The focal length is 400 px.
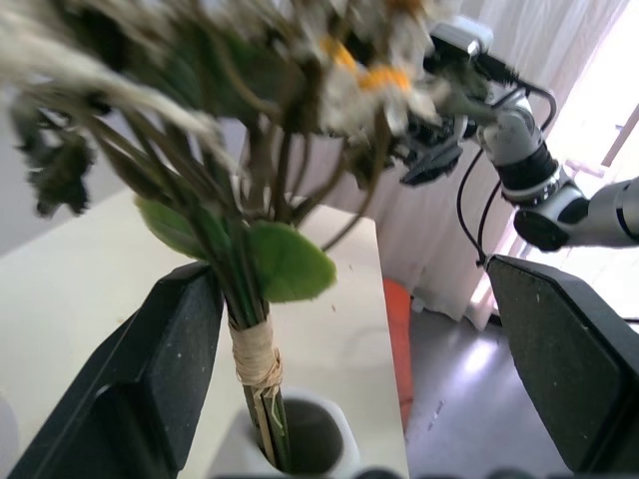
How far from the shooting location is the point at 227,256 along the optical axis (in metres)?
0.096

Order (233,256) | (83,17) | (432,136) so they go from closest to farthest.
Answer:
(83,17), (233,256), (432,136)

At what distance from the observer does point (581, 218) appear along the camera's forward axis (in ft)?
1.220

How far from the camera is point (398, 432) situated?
349mm

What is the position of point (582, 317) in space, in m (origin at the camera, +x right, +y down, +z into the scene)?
(0.046, 0.013, 0.068)

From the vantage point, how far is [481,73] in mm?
310

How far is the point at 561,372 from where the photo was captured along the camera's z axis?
0.072m

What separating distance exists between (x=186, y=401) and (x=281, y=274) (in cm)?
3.8

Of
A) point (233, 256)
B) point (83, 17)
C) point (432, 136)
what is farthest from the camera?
point (432, 136)

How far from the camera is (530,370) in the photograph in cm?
8.3

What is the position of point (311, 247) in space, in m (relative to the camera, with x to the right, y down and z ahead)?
(-0.002, 0.002, 0.096)

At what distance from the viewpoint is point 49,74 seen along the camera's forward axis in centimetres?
6.8

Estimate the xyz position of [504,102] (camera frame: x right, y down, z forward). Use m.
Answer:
(0.159, -0.121, 0.337)

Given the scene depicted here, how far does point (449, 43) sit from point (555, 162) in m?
0.180

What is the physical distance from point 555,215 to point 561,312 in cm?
37.7

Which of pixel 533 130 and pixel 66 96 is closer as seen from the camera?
pixel 66 96

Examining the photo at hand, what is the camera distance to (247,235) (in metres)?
0.096

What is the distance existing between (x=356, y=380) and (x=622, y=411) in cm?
36.2

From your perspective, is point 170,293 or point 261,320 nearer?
point 170,293

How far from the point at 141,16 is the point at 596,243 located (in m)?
0.421

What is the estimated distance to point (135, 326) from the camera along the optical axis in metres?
0.067

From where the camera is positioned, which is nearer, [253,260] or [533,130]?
[253,260]
